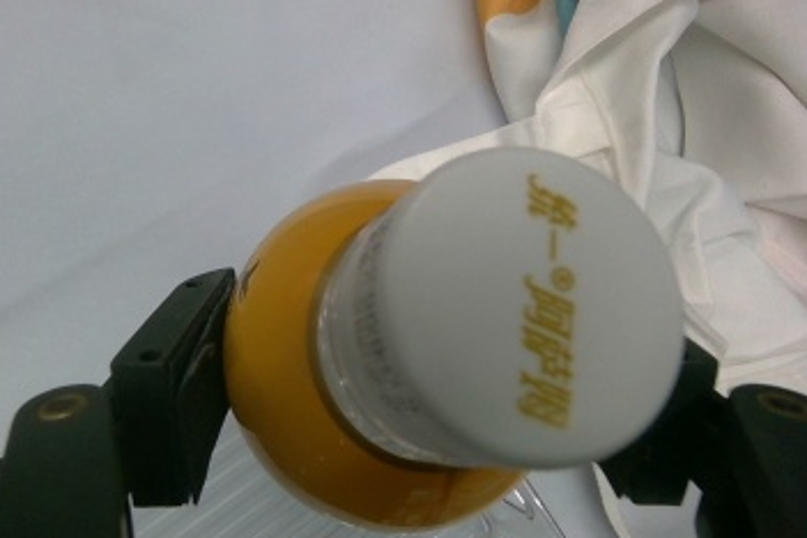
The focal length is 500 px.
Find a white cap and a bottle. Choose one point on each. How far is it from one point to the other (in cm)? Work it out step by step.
White cap: pixel (500, 316), depth ≈ 4.7 cm
Bottle: pixel (454, 325), depth ≈ 4.6 cm
Difference across the image ≈ 0.5 cm
Depth difference = 4.7 - 4.6 = 0.1 cm
Distance = sqrt(difference across the image^2 + depth difference^2) = sqrt(0.5^2 + 0.1^2) = 0.5 cm
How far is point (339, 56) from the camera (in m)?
0.263
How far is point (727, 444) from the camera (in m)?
0.064
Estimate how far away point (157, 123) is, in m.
0.242
